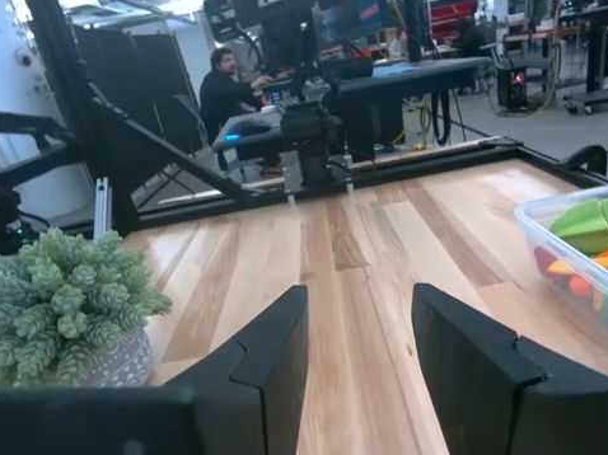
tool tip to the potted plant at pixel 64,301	0.26 metres
